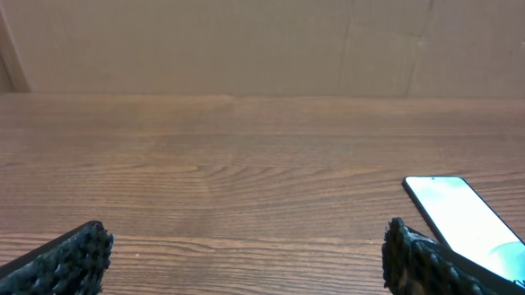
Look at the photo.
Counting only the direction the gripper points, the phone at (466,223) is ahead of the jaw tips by 15.9 centimeters.
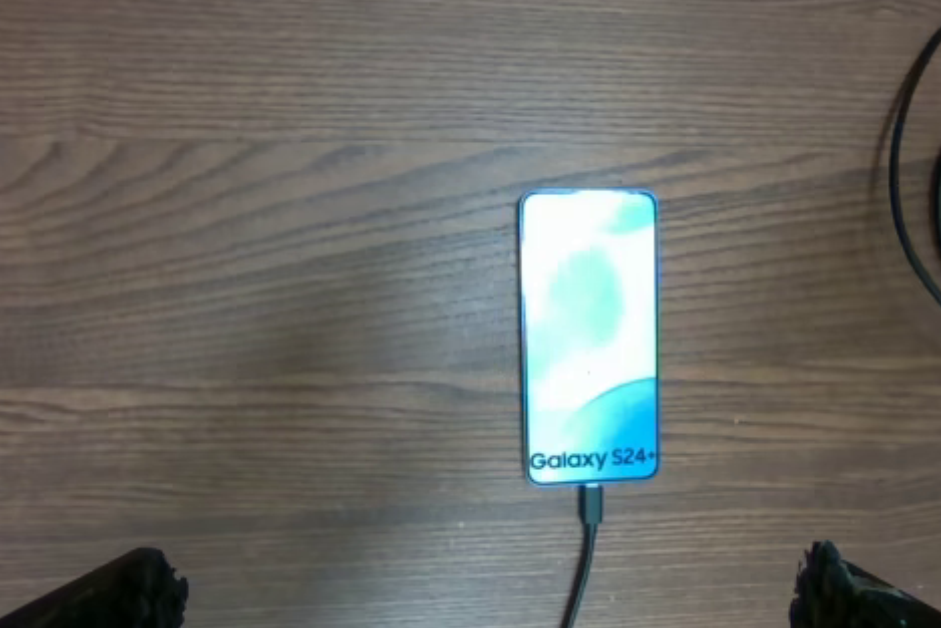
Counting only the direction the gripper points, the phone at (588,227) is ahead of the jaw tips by 27.0 centimeters.
